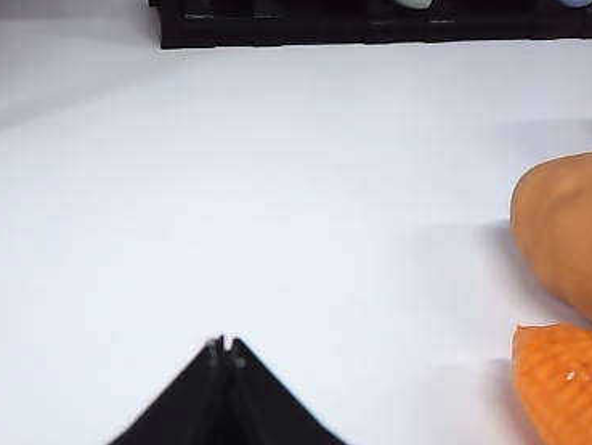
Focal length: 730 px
Prompt: How far from the camera would you say the surface at (454, 214) is?
Options: 37.9 centimetres | 18.8 centimetres
Response: 37.9 centimetres

Prompt: i need the depth for the surface at (451, 174)
Options: 78.0 centimetres | 41.4 centimetres
Response: 41.4 centimetres

Prompt: Is the separation between the surface at (565, 383) and the camera under 50 centimetres?
Options: No | Yes
Response: Yes

Prompt: How long would a straight line from the surface at (451, 174) to the surface at (135, 121) be?
Options: 18.8 centimetres | 31.0 centimetres
Response: 18.8 centimetres

